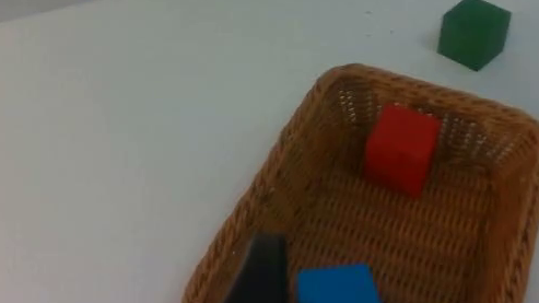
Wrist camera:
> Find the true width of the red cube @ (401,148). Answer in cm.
5.1 centimetres
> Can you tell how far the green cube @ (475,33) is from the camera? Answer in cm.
66.7 centimetres
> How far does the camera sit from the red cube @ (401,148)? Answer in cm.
52.8 centimetres
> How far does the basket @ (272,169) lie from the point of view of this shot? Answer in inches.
20.4 inches
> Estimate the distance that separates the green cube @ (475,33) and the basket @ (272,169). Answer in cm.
28.0 centimetres
